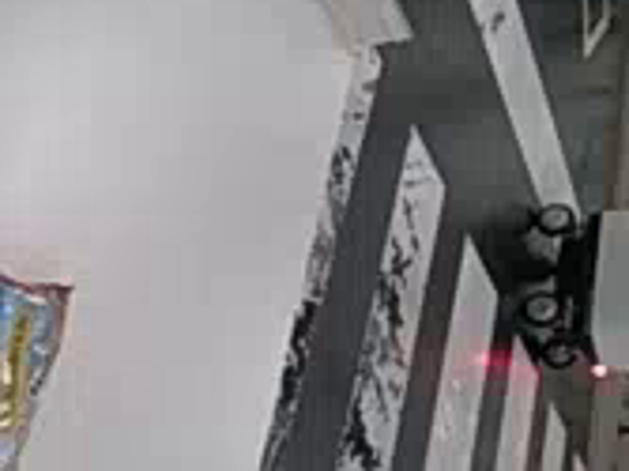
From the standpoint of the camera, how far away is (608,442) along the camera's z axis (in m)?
6.12

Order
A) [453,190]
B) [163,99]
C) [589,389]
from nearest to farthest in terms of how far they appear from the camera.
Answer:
[163,99], [453,190], [589,389]

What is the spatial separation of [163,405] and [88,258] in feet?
0.31

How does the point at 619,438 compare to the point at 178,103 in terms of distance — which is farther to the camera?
the point at 619,438

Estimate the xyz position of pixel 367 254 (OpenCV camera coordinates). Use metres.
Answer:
(0.149, 0.060, 2.562)

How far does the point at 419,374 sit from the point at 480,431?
2.629ft

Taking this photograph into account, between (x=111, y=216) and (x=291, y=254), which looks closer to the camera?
(x=111, y=216)

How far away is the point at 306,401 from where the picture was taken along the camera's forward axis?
2.21 meters

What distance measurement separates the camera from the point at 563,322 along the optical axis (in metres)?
4.27

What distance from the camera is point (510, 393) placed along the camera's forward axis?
4.11 m

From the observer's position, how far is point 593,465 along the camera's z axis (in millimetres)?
6035

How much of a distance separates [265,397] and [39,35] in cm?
26.0

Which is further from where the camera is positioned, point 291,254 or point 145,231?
point 291,254

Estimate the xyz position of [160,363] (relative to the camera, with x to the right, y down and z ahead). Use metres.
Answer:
(-0.078, 0.065, 0.405)

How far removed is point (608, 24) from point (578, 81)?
128.1cm

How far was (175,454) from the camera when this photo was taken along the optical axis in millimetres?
415

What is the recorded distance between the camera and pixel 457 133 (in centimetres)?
339.0

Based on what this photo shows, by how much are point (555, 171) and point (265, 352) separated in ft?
15.63

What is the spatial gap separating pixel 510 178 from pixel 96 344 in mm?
3895

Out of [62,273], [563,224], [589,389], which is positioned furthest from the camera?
[589,389]

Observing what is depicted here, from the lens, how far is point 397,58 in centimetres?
280.5

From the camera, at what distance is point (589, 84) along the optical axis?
5946 millimetres

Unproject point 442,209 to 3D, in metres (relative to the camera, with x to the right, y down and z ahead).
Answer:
(0.462, -0.095, 3.200)
